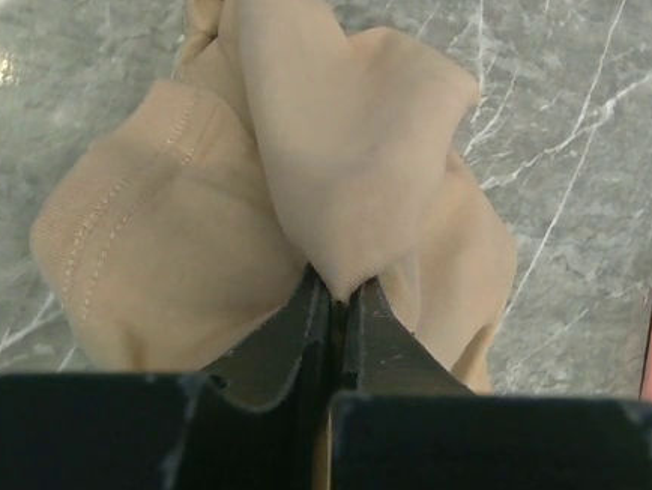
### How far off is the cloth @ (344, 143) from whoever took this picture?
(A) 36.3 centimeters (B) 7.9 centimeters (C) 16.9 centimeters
C

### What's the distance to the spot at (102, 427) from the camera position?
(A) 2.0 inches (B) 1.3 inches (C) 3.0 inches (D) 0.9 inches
B

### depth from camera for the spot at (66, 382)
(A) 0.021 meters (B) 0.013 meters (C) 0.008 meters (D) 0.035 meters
D

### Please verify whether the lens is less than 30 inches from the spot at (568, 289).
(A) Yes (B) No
A

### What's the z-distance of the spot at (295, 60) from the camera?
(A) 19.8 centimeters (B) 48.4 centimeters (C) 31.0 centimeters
A

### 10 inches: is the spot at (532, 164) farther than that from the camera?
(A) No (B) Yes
B

